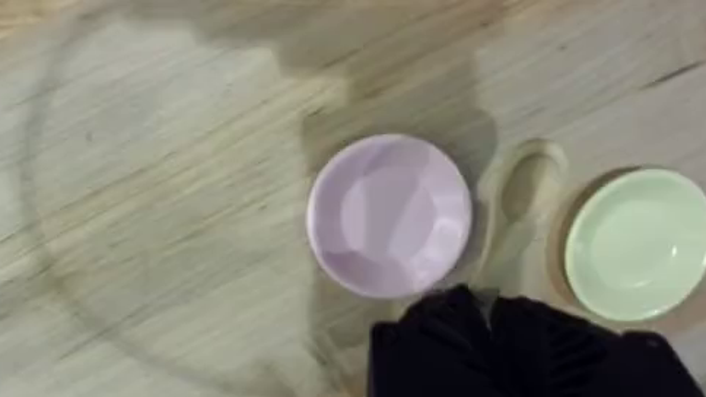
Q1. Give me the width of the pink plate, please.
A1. 3.2 inches.

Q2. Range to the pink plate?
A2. 10.2 inches.

